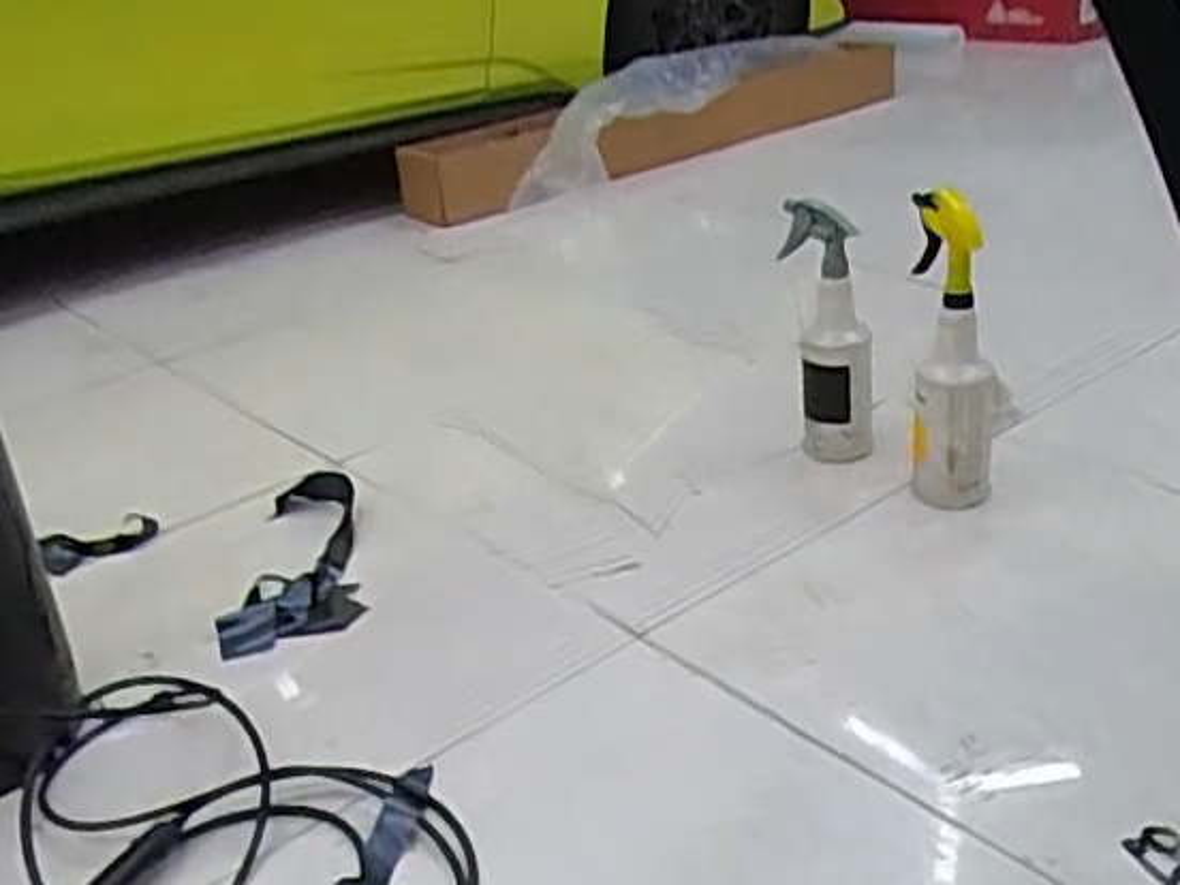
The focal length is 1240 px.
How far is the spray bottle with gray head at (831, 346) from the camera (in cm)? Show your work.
Edge pixels: (811, 198), (845, 463)
Real span ≈ 32.5 cm
Span in the image = √((845 − 811)² + (463 − 198)²) = 267 px
Depth = focal length × real span / span in the image = 1240 × 32.5 / 267 = 150.9 cm
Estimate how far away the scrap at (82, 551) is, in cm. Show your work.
Edge pixels: (41, 560), (157, 522)
Real span ≈ 15.0 cm
Span in the image = √((157 − 41)² + (560 − 522)²) = 122 px
Depth = focal length × real span / span in the image = 1240 × 15.0 / 122 = 152.5 cm
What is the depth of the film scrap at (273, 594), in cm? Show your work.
Edge pixels: (309, 473), (309, 636)
Real span ≈ 18.9 cm
Span in the image = 636 − 473 = 163 px
Depth = focal length × real span / span in the image = 1240 × 18.9 / 163 = 143.8 cm
